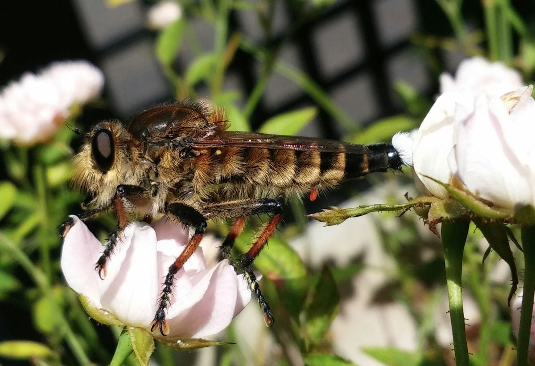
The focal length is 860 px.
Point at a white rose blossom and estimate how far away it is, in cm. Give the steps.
Position in the image: (147, 275)
Edge pixels: (62, 251), (242, 307)
Span in pixels = √((242 − 62)² + (307 − 251)²) = 189 px
True span ≈ 1.3 cm
Depth = focal length × true span ÷ span in pixels = 860 × 1.3 ÷ 189 = 5.9 cm
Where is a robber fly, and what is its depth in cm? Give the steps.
Position in the image: (208, 178)
Edge pixels: (74, 184), (401, 165)
Span in pixels = √((401 − 74)² + (184 − 165)²) = 328 px
True span ≈ 2.9 cm
Depth = focal length × true span ÷ span in pixels = 860 × 2.9 ÷ 328 = 7.6 cm
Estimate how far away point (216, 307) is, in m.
0.059
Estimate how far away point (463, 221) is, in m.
0.056
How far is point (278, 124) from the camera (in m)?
0.088
